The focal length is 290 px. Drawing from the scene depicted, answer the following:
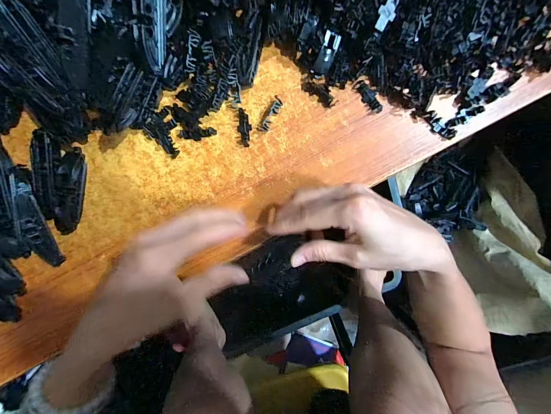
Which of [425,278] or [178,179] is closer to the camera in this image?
[425,278]

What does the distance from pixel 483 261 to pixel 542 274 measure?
116mm

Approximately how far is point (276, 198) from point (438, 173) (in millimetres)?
675

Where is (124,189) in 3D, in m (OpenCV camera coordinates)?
(-0.153, -0.018, 0.297)

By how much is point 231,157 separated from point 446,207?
722 millimetres

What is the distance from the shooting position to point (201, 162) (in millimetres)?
295

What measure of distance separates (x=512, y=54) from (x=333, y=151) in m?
0.187

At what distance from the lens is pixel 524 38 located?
0.270m

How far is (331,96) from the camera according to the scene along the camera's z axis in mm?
283

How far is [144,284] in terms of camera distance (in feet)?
0.647

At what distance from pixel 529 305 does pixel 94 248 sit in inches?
32.80

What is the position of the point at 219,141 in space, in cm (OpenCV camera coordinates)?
(-5.6, -6.5, 29.3)

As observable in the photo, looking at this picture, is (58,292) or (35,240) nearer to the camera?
(35,240)

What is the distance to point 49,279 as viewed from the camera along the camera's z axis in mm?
304

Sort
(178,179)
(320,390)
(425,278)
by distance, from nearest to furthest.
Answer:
(425,278) → (178,179) → (320,390)

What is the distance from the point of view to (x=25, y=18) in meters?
0.233

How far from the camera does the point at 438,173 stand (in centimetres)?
79.8

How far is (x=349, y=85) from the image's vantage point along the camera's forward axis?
287 millimetres

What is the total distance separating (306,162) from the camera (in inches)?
11.47

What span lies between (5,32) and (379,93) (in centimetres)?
32.1

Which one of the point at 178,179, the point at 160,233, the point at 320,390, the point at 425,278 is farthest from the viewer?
the point at 320,390

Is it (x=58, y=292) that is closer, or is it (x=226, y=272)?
(x=226, y=272)

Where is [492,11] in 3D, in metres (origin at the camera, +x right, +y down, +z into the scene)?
(0.191, -0.172, 0.259)
